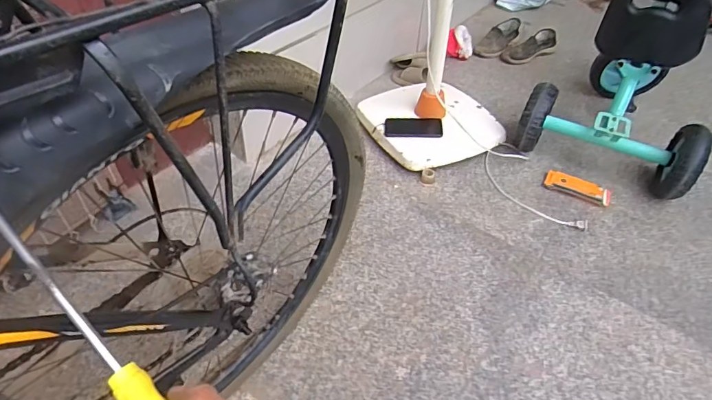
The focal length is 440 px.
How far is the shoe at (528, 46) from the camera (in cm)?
169.2
